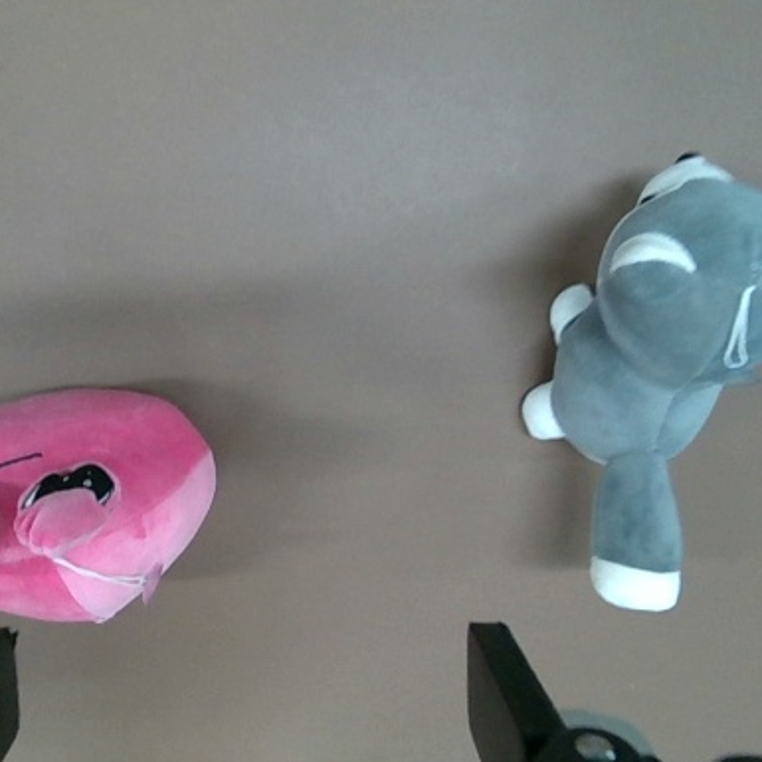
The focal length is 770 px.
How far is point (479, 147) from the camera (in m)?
0.521
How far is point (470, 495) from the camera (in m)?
0.570
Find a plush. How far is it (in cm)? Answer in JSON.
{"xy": [54, 513], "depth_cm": 36.9}
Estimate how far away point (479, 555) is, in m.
0.579
